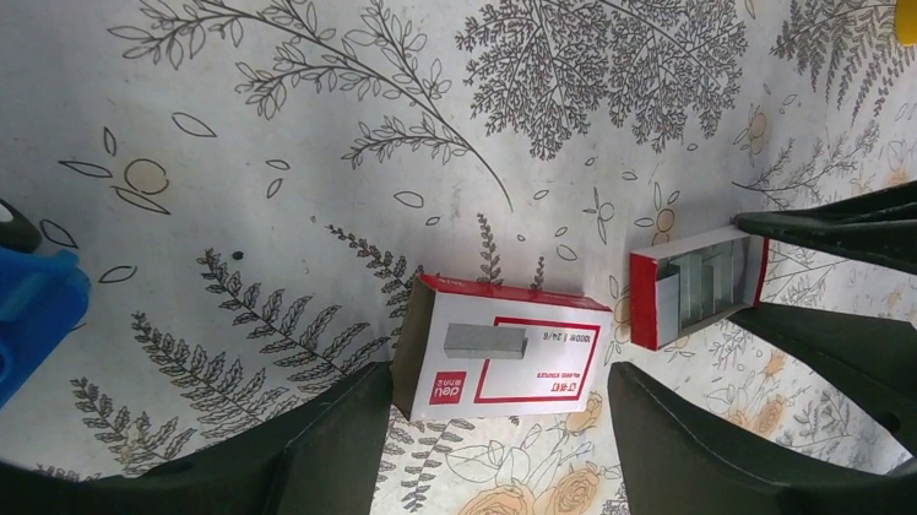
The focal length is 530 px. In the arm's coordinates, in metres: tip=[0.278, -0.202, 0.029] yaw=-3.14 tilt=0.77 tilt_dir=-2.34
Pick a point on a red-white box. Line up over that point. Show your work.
Red-white box: at (526, 377)
Spot straight below the gripper: (492, 360)
Error right in the image: about 0.012 m
Error up in the image: about -0.009 m
Image right, in the arm's axes = (cos(yaw), sin(yaw)) = (cos(-3.14), sin(-3.14)) = (-1.000, -0.002)
Image up, in the arm's axes = (-sin(yaw), cos(yaw)) = (0.002, -1.000)
Move = error right * image right + error up * image up = 0.012 * (-1.000, -0.002) + (-0.009) * (0.002, -1.000) = (-0.012, 0.009) m
Target = tip + move = (0.278, -0.202) + (-0.012, 0.009) = (0.266, -0.193) m
Length of the move = sqrt((-0.012)^2 + 0.009^2) = 0.015 m
Lined up before moving (within 0.02 m)? 0.015 < 0.02, so yes
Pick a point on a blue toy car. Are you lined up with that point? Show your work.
Blue toy car: at (38, 287)
Spot straight below the gripper: (492, 360)
Error right in the image: about -0.092 m
Error up in the image: about 0.041 m
Image right, in the arm's axes = (cos(yaw), sin(yaw)) = (cos(-3.14), sin(-3.14)) = (-1.000, -0.002)
Image up, in the arm's axes = (-sin(yaw), cos(yaw)) = (0.002, -1.000)
Move = error right * image right + error up * image up = -0.092 * (-1.000, -0.002) + 0.041 * (0.002, -1.000) = (0.092, -0.041) m
Target = tip + move = (0.278, -0.202) + (0.092, -0.041) = (0.370, -0.243) m
Length of the move = sqrt(0.092^2 + (-0.041)^2) = 0.101 m
Lined up (within 0.02 m)? 0.101 >= 0.02, so no
